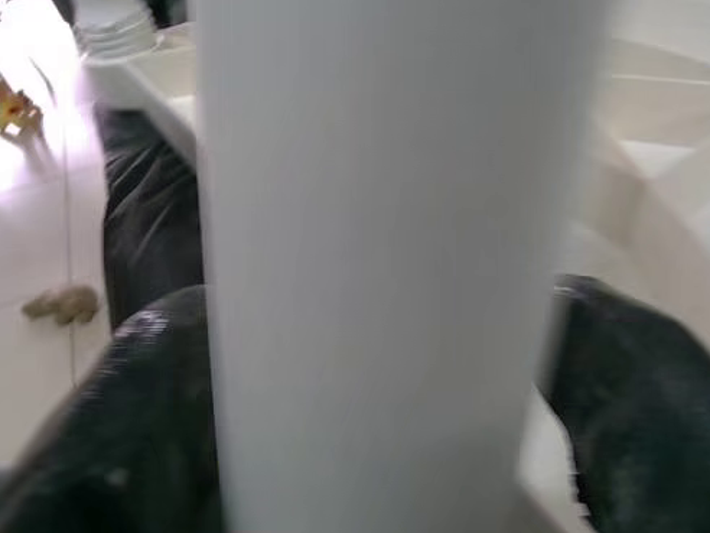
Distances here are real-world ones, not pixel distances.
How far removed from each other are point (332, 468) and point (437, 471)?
0.45 inches

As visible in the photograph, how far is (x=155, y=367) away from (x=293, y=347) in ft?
0.057

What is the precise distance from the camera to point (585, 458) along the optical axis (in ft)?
0.236

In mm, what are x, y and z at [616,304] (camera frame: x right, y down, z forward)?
(33, 5, 76)

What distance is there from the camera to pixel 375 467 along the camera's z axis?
6.1cm

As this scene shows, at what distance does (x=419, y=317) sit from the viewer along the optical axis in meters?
0.056

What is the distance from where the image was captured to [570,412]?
75 millimetres

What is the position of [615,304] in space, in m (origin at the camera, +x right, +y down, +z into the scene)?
(0.033, 0.005, 0.076)

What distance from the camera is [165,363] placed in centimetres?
6.5

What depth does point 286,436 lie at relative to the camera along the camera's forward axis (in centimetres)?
6.2

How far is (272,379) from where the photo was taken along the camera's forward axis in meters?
0.060

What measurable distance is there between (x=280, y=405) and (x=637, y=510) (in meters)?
0.040

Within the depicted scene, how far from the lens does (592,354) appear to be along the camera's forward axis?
0.073 metres

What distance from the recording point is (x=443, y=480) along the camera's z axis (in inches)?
2.52

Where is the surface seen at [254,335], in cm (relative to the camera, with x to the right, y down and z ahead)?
(-1.0, 0.7, 6.0)

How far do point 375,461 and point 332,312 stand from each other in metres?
0.017
